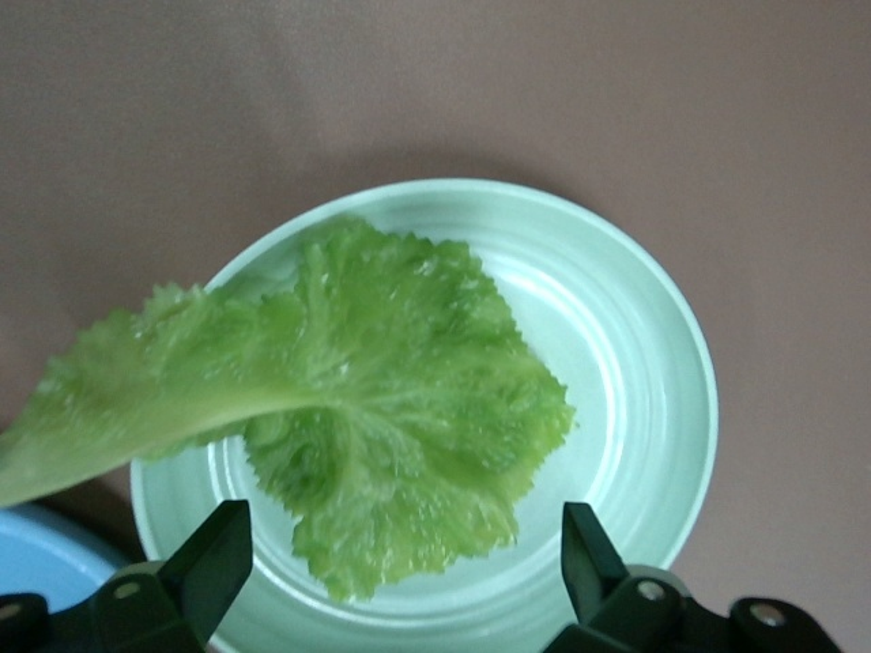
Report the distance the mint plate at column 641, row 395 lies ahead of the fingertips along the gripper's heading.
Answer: ~3.8cm.
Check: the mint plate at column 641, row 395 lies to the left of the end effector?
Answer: No.
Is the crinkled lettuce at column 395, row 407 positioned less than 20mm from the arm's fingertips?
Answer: No.
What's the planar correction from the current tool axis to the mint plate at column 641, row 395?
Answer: Right: 8.7cm / up: 3.5cm.
